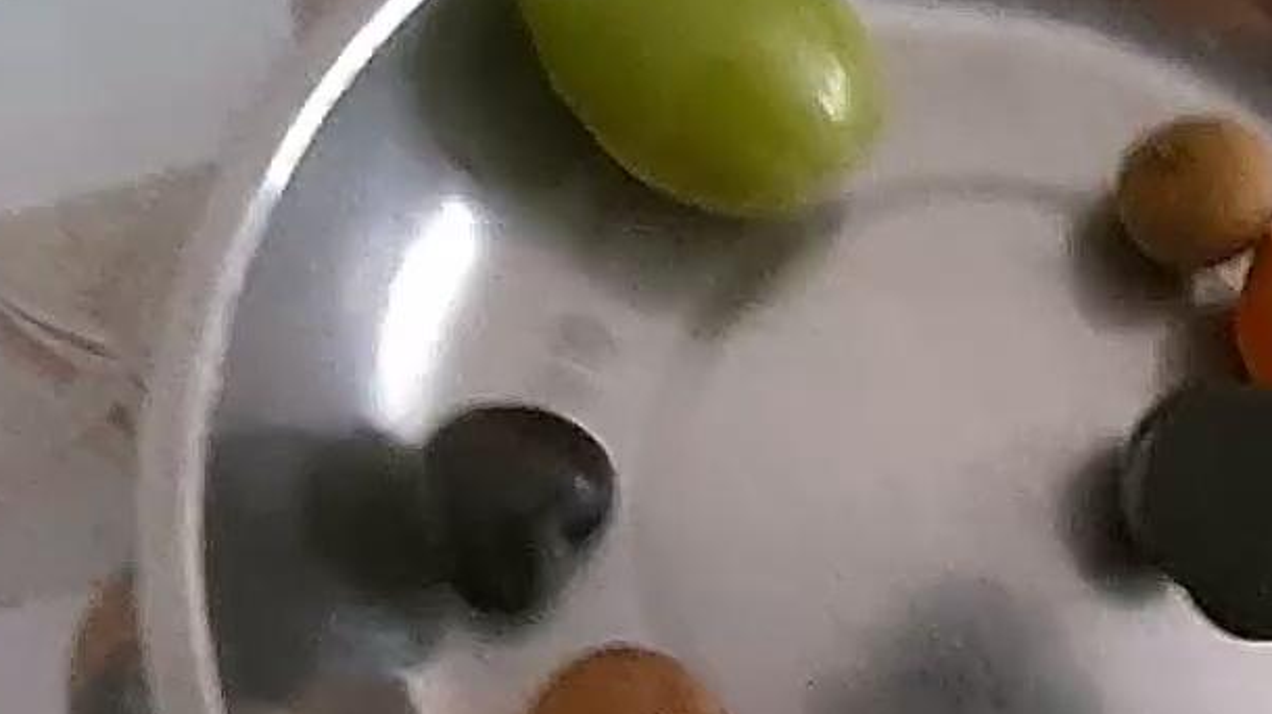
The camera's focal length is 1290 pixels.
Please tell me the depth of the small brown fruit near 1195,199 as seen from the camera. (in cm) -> 18.8 centimetres
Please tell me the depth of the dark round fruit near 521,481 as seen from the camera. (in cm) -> 15.5 centimetres
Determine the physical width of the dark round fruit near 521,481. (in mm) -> 23 millimetres
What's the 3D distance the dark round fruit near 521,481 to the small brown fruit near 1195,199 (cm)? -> 10.8 centimetres
